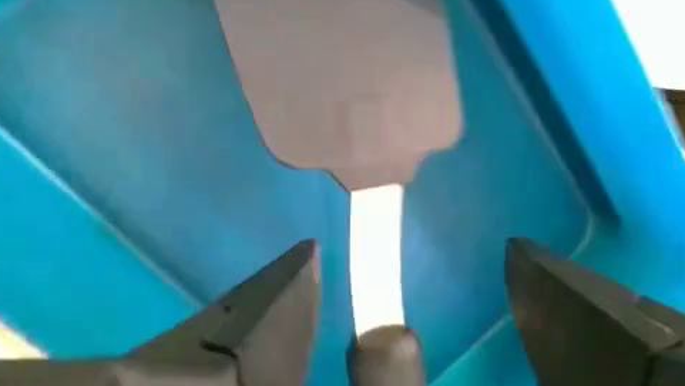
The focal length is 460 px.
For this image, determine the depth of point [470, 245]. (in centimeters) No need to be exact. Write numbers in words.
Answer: Twenty-two centimetres
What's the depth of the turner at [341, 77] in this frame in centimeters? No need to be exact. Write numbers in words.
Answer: Thirteen centimetres
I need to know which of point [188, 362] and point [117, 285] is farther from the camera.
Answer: Point [117, 285]
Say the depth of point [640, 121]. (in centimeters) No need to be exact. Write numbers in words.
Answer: Sixteen centimetres
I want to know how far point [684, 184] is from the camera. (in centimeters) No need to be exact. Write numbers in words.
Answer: Seventeen centimetres
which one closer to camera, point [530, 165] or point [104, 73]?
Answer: Point [104, 73]
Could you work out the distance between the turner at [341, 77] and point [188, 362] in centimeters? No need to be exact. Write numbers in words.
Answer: Nine centimetres
